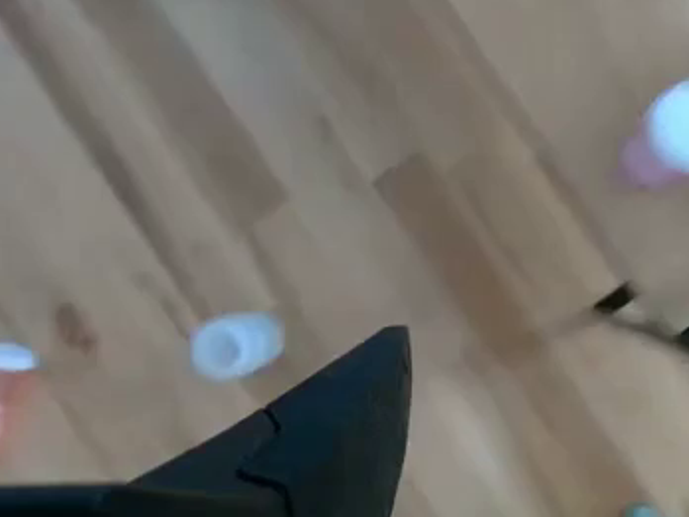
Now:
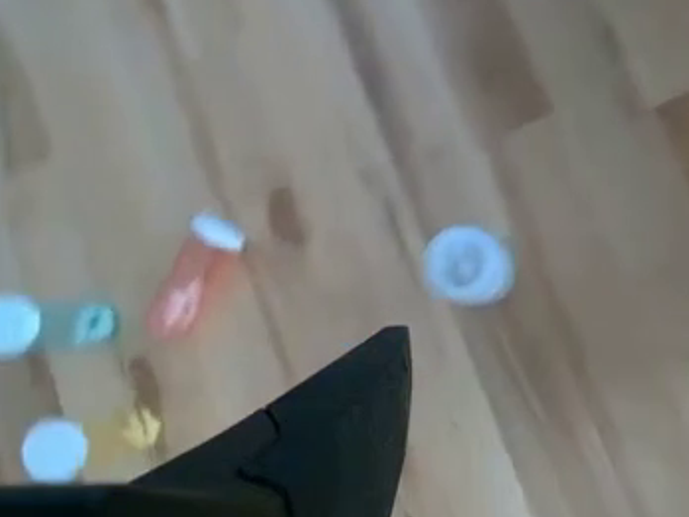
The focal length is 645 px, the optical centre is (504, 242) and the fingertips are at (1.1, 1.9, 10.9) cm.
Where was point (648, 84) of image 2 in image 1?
[364, 163]
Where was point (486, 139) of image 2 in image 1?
[239, 230]
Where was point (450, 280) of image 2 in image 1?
[218, 362]
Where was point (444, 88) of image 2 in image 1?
[194, 192]
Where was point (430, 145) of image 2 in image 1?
[192, 242]
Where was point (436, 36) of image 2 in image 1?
[177, 149]
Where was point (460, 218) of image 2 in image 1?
[230, 300]
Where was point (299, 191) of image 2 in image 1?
[80, 304]
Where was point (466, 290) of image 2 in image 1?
[233, 367]
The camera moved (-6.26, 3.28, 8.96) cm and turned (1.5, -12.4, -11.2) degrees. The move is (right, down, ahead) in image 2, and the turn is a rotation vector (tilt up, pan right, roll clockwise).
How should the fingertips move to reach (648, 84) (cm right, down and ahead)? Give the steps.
In image 1: (364, 163)
Lens distortion: small
With the camera's turn undone = (364, 163) rotated by (-1.5, 12.4, 11.2) degrees = (521, 170)
Shift in x = 521 - 648 = -127 px
Pixels from centre = 521 - 504 = 17 px
Depth = (focal length · move right - pixels from centre · move ahead) / shift = (645 · (-6.26) - 17 · 8.96) / (-127) = (-4037.7 - 152.32) / (-127) = -4190.02 / (-127) = 33.0 cm
Right of the camera = (x - centre x) · depth / focal length = (648 - 504) · 33.0 / 645 = 7.4 cm
Down from the camera = (y - centre y) · depth / focal length = (84 - 242) · 33.0 / 645 = -8.1 cm
From the fingertips = (right, down, depth) - fingertips = (7.4, -8.1, 33.0) - (1.1, 1.9, 10.9) = (6.3, -10.0, 22.1) cm
Would closing now pinch that exact spot? no
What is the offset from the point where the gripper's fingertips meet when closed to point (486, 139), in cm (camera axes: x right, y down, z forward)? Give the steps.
In image 1: (239, 230)
Lens distortion: small
With the camera's turn undone = (239, 230) rotated by (-1.5, 12.4, 11.2) degrees = (396, 212)
Shift in x = 396 - 486 = -90 px
Pixels from centre = 396 - 504 = -108 px
Depth = (focal length · move right - pixels from centre · move ahead) / shift = (645 · (-6.26) - (-108) · 8.96) / (-90) = (-4037.7 - (-967.68)) / (-90) = -3070.02 / (-90) = 34.1 cm
Right of the camera = (x - centre x) · depth / focal length = (486 - 504) · 34.1 / 645 = -1.0 cm
Down from the camera = (y - centre y) · depth / focal length = (139 - 242) · 34.1 / 645 = -5.4 cm
From the fingertips = (right, down, depth) - fingertips = (-1.0, -5.4, 34.1) - (1.1, 1.9, 10.9) = (-2.1, -7.3, 23.2) cm
Would closing now pinch that exact spot? no
